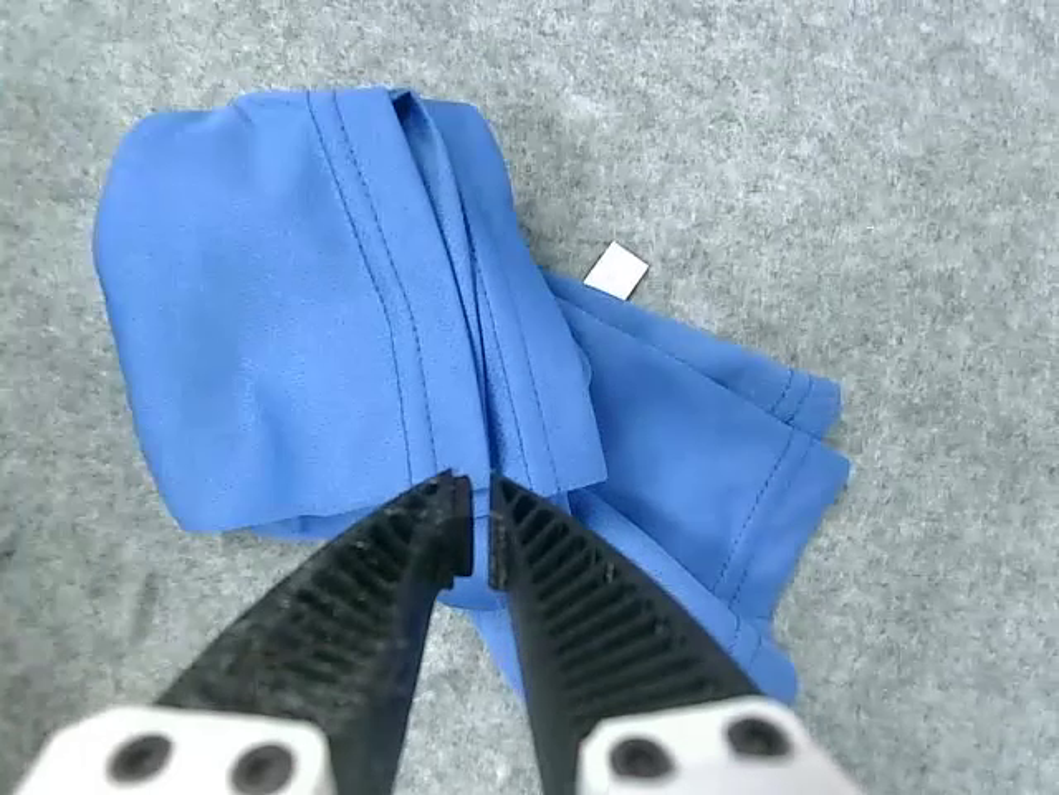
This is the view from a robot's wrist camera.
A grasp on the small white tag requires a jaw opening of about 15 mm.
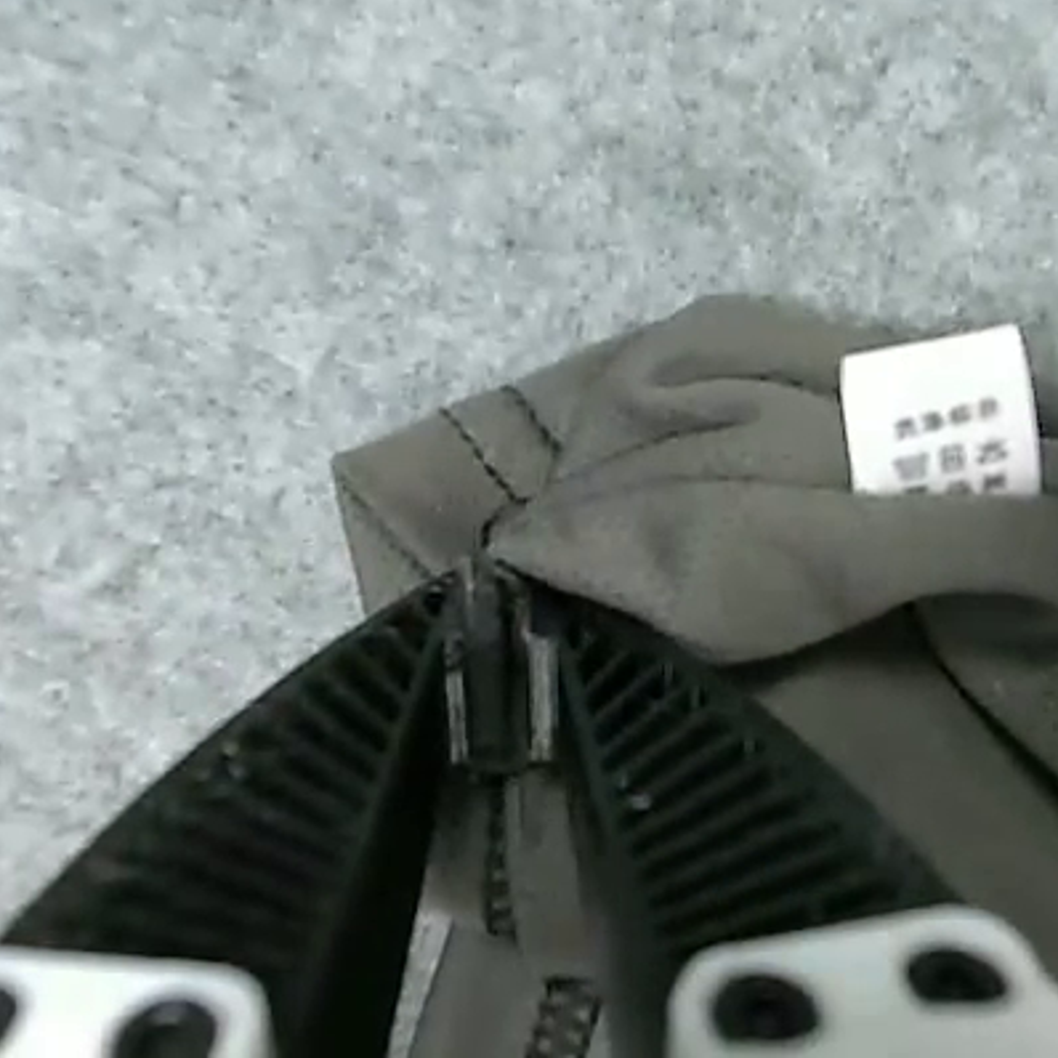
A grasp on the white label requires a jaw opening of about 18 mm.
